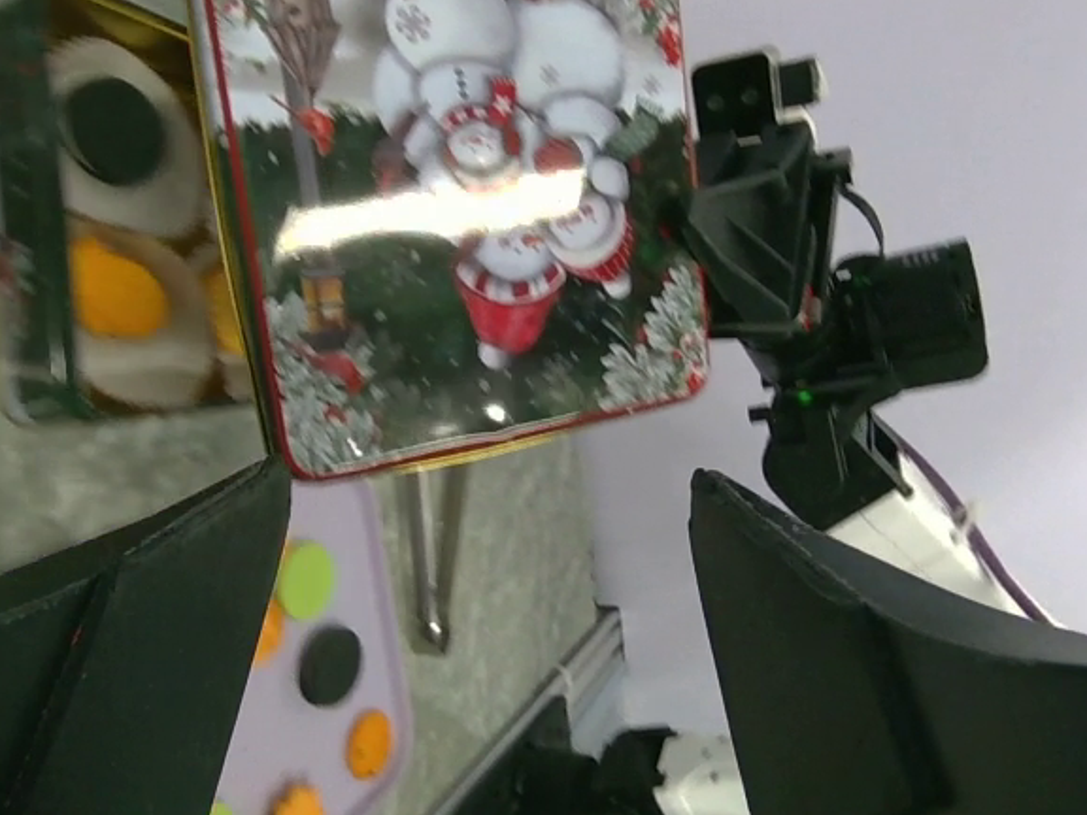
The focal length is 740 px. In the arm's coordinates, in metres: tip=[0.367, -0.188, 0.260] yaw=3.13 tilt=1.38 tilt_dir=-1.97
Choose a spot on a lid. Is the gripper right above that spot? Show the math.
Lid: pixel (450, 148)
Spot straight below the gripper: left of the picture
Offset right in the picture ≈ 0.036 m
Offset up in the picture ≈ 0.108 m
Picture right, in the arm's axes = (cos(yaw), sin(yaw)) = (cos(3.13), sin(3.13)) = (-1.000, 0.012)
Picture up, in the arm's axes = (-sin(yaw), cos(yaw)) = (-0.012, -1.000)
Move = offset right × picture right + offset up × picture up = 0.036 × (-1.000, 0.012) + 0.108 × (-0.012, -1.000) = (-0.037, -0.108) m
New position = tip + move = (0.367, -0.188) + (-0.037, -0.108) = (0.330, -0.296) m
Length of the move = √((-0.037)² + (-0.108)²) = 0.114 m
Lined up (within 0.02 m)? 0.114 ≥ 0.02, so no
